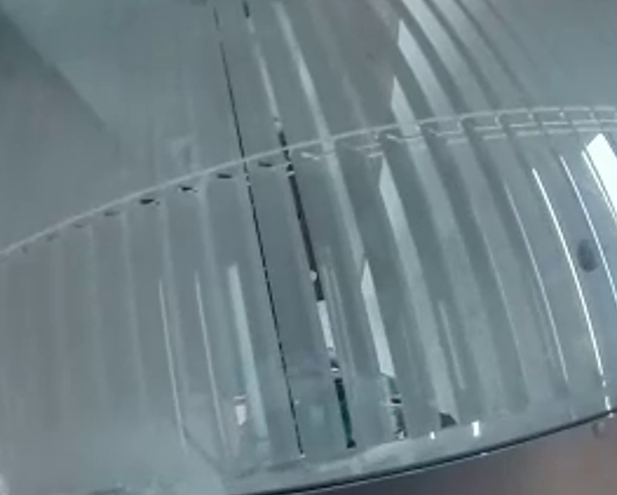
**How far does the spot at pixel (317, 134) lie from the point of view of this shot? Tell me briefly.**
Approximately 7.8 inches.

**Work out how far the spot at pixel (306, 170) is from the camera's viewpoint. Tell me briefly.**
Close to 7.4 inches.

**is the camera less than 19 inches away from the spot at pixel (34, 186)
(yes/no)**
Yes

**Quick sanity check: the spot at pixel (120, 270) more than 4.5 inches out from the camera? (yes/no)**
Yes

